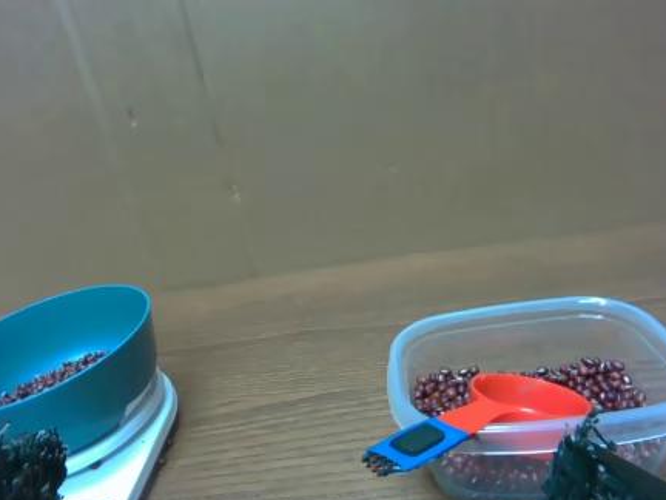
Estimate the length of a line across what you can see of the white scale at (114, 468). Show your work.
Physical size ≈ 5.1 cm
Edges: (81, 451), (147, 482)
Apparent size = √((147 - 81)² + (482 - 451)²) = 73 px
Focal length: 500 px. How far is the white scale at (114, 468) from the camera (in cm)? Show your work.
Distance from the camera = focal length · physical size / apparent size = 500 · 5.1 / 73 = 34.9 cm
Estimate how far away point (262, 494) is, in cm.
33.1
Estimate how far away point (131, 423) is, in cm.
36.1
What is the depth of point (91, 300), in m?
0.442
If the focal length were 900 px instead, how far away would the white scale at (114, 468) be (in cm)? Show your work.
Distance from the camera = focal length · physical size / apparent size = 900 · 5.1 / 73 = 62.9 cm
